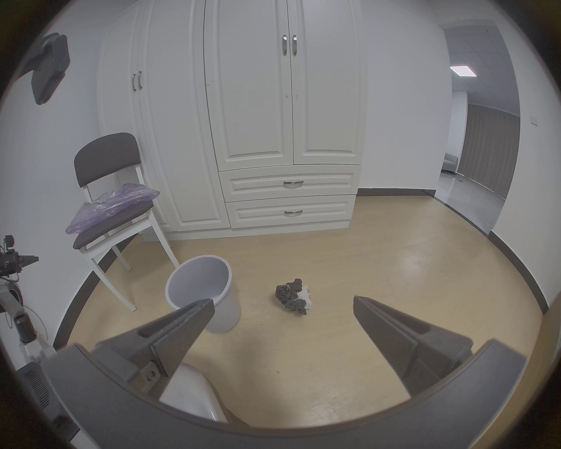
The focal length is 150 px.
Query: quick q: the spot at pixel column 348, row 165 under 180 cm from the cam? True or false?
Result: true
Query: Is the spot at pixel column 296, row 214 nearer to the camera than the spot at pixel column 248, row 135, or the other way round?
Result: the spot at pixel column 248, row 135
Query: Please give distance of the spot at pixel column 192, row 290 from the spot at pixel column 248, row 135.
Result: approximately 72.8 cm
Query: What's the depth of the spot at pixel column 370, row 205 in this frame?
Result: approximately 130.6 cm
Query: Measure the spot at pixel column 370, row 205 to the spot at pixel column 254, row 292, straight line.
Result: approximately 126.9 cm
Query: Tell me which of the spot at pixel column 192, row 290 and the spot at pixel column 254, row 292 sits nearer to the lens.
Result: the spot at pixel column 192, row 290
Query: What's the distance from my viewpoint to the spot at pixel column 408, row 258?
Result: approximately 73.5 cm
